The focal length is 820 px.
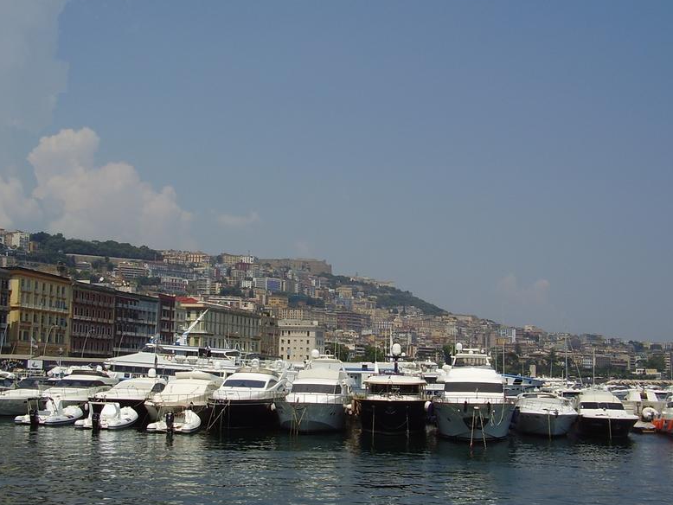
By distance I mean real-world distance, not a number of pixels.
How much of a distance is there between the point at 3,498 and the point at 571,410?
39.7 meters

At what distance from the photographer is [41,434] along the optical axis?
49.1 meters

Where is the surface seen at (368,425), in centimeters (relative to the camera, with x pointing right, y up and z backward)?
(211, -1158, -5438)

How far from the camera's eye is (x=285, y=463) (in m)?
39.7

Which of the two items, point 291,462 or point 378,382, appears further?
point 378,382

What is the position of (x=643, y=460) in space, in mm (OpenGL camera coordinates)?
(17280, -11740, -45571)

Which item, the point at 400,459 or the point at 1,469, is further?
the point at 400,459

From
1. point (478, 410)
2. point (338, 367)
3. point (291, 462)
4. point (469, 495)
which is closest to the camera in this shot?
point (469, 495)

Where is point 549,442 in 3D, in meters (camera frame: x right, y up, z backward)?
(14.04, -12.52, -53.33)

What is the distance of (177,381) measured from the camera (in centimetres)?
5824

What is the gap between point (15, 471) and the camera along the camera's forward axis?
34835 millimetres

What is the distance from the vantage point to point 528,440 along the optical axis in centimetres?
5411

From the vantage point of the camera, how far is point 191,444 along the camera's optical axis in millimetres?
46347

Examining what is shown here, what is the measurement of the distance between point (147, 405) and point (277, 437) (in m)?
10.1

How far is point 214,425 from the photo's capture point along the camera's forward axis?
54299 millimetres

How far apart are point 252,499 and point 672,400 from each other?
44.8 m

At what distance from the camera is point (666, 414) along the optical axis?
199ft

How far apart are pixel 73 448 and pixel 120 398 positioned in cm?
1382

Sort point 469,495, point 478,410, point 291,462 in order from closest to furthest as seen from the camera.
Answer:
point 469,495 → point 291,462 → point 478,410

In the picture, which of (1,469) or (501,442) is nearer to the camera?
(1,469)

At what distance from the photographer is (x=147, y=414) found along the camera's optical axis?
57.8 meters

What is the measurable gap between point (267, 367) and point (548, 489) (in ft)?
131

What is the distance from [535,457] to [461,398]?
680 centimetres
